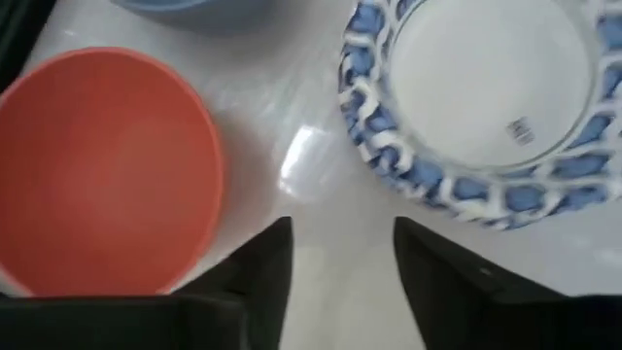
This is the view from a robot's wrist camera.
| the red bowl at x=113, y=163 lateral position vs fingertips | left by 159 mm |
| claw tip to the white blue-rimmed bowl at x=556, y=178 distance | 166 mm |
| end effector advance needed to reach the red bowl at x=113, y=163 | 124 mm |
